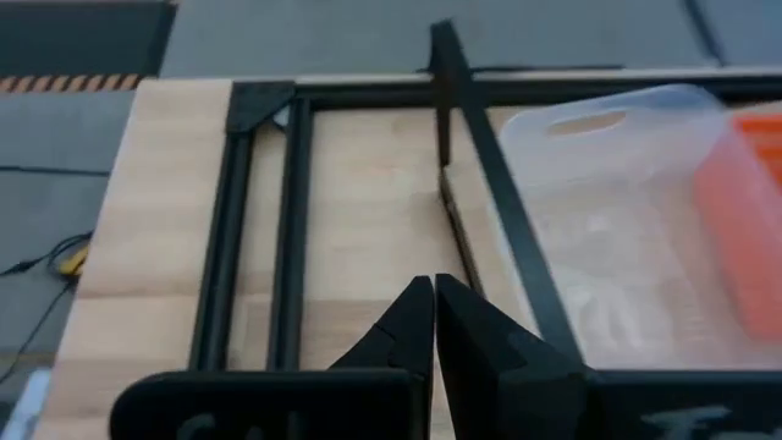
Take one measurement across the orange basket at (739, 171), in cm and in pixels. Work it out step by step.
Real span ≈ 17.0 cm
Edges: (738, 116), (738, 309)
Span in the image = 309 - 116 = 193 px
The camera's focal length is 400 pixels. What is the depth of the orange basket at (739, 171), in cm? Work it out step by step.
Distance = focal length · real span / span in the image = 400 · 17.0 / 193 = 35.2 cm
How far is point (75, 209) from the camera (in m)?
1.303
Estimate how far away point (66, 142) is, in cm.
139.3
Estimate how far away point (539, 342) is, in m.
0.067
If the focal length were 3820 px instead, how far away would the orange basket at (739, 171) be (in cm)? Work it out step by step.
Distance = focal length · real span / span in the image = 3820 · 17.0 / 193 = 336.5 cm
